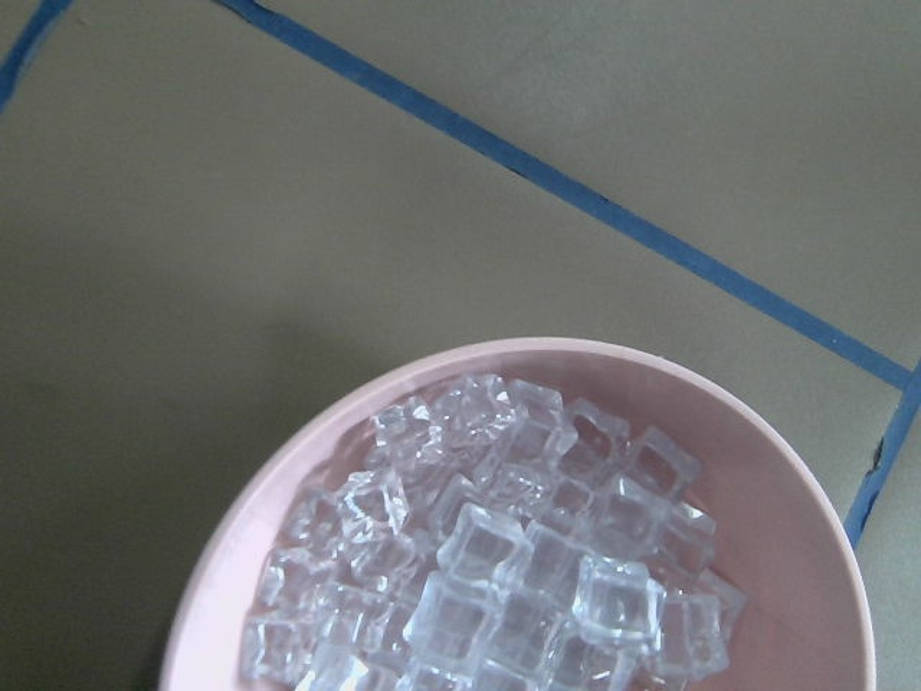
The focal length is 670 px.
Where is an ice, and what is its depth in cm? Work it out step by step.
Pixel: (484, 543)
Edges: (465, 582), (504, 514)
Apparent size = √((504 − 465)² + (582 − 514)²) = 78 px
Real size ≈ 2.6 cm
Distance from the camera = focal length × real size / apparent size = 670 × 2.6 / 78 = 22.3 cm
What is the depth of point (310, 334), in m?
0.273
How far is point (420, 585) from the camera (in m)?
0.226
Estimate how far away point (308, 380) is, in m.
0.272
